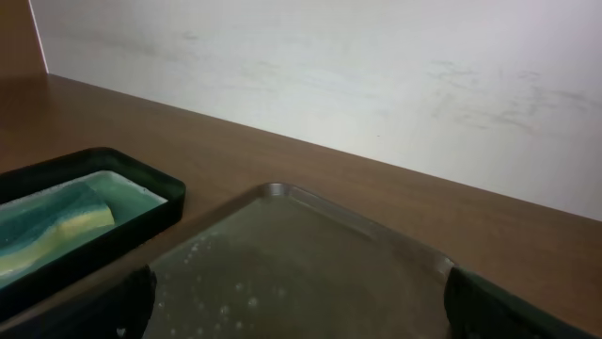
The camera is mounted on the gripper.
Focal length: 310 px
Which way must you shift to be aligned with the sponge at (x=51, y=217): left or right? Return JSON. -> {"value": "left"}
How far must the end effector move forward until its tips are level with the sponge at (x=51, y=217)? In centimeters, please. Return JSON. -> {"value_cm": 19.7}
